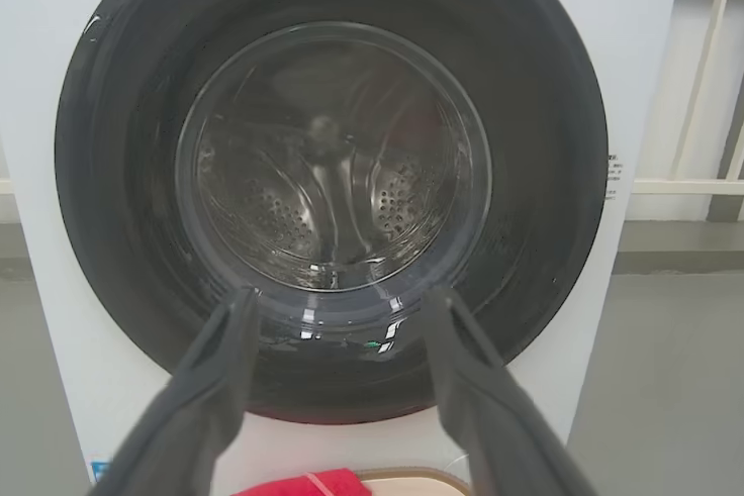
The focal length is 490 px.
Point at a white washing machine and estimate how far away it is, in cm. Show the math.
Position in the image: (323, 58)
Edges: (15, 190), (628, 190)
Size in pixels = 628 - 15 = 613 px
True size: about 56.7 cm
Distance = focal length * true size / size in pixels = 490 * 56.7 / 613 = 45.3 cm
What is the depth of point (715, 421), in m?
0.879
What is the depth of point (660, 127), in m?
1.319
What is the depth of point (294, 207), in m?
0.497
